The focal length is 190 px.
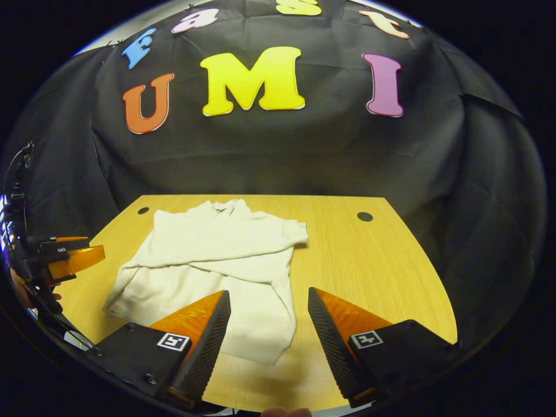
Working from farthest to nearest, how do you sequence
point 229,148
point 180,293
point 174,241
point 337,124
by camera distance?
1. point 229,148
2. point 337,124
3. point 174,241
4. point 180,293

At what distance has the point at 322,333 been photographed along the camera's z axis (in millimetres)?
91

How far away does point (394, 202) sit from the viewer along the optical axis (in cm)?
69.4

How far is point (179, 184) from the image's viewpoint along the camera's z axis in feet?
2.435

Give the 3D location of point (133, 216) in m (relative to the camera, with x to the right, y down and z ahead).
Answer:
(-0.610, 0.036, 0.614)

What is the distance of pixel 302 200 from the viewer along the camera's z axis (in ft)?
2.228

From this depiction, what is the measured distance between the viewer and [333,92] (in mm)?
483

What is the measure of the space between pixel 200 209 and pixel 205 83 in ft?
1.774

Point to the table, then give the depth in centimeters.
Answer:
(373, 278), 33.9 centimeters

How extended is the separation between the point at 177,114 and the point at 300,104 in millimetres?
465

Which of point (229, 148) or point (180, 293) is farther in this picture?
point (229, 148)

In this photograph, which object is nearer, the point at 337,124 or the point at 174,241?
the point at 174,241

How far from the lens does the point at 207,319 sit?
9.0cm

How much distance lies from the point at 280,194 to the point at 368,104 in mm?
521

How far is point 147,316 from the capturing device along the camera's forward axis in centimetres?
23.0

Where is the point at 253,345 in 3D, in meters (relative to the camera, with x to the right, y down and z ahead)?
(-0.035, 0.243, 0.215)

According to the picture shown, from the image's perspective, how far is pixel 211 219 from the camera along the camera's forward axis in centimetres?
57.1

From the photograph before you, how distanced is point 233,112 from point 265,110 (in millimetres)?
112
